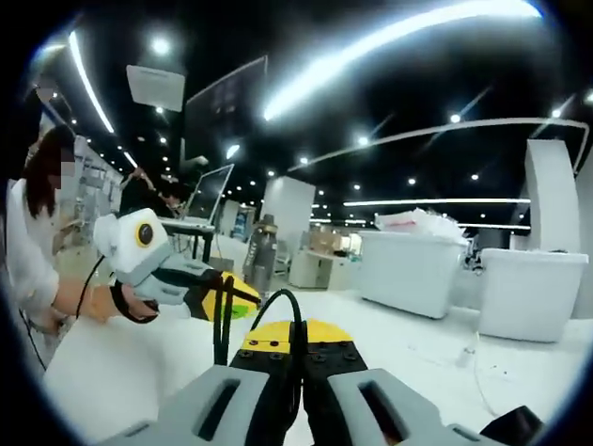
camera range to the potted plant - No potted plant in view.
pixel of the bottle - (263, 252)
farther from lens, the spot at (430, 302) or the spot at (291, 190) - The spot at (291, 190).
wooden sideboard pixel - No wooden sideboard in this image.
the spot at (283, 262) depth (from camera) - 4.70 m.
